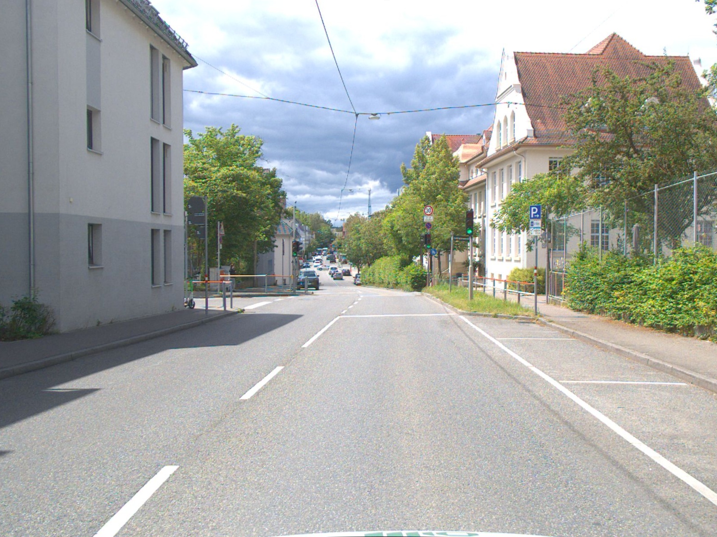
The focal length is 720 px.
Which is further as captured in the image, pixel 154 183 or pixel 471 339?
pixel 154 183

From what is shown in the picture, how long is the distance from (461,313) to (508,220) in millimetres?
14091

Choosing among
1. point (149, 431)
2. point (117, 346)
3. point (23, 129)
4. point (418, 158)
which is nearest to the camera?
point (149, 431)

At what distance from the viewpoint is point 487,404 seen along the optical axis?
8.34 metres

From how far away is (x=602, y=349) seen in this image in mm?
14342

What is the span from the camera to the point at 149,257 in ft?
75.7

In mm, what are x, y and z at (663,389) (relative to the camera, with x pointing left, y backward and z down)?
(-4078, -9567, 1546)

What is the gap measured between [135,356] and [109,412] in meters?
6.30

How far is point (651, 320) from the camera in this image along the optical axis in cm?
1690

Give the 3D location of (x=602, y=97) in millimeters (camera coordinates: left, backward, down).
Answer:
(-6897, -20161, -4603)

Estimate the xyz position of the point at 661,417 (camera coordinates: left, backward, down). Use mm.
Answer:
(-3232, -7613, 1519)

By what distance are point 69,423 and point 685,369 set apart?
27.1ft

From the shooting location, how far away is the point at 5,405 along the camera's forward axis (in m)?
8.79

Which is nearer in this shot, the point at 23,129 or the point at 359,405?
the point at 359,405

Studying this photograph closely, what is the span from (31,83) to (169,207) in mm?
8972

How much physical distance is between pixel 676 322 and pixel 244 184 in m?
32.5

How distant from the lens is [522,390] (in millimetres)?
9201

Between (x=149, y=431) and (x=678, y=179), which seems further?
(x=678, y=179)

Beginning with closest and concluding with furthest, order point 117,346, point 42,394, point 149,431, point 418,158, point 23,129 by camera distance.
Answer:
point 149,431 → point 42,394 → point 117,346 → point 23,129 → point 418,158

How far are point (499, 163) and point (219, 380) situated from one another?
46.3 meters

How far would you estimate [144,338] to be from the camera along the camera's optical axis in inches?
669

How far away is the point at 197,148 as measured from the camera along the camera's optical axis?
46.2 meters

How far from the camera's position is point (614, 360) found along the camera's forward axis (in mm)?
12604
